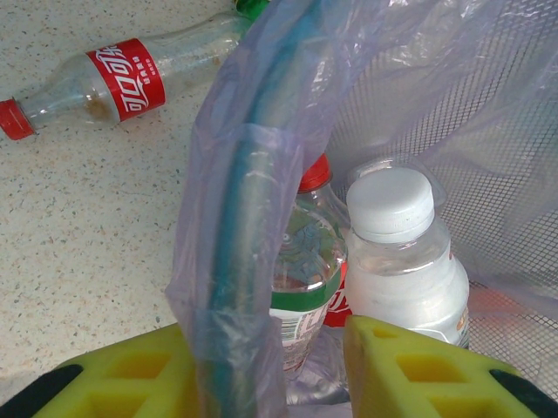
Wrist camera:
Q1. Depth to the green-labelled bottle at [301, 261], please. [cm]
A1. 15.3

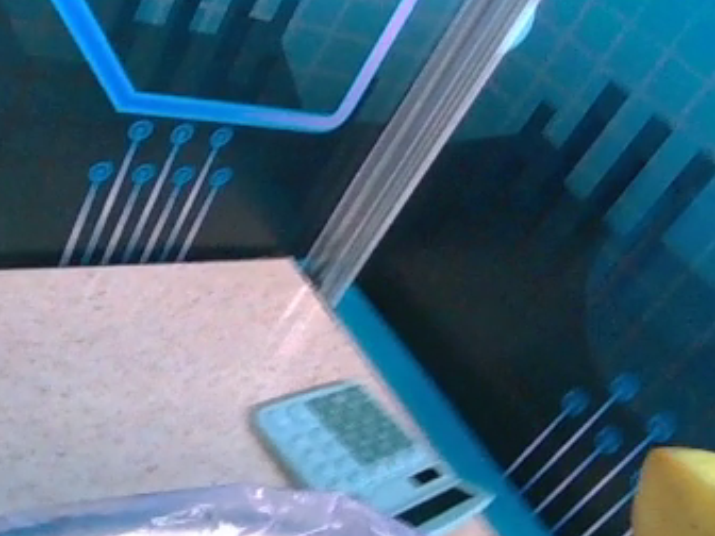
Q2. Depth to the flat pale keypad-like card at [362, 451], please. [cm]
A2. 61.3

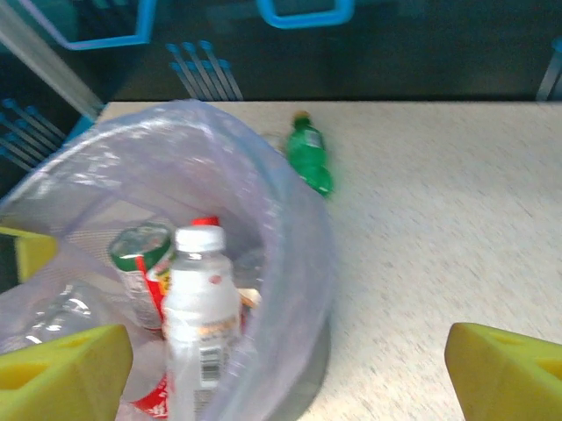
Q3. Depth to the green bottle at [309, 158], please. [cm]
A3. 49.4

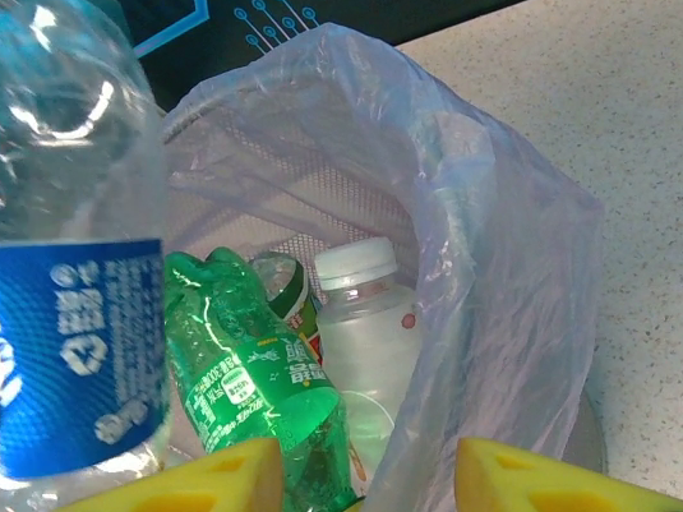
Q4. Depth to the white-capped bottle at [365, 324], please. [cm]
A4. 23.4

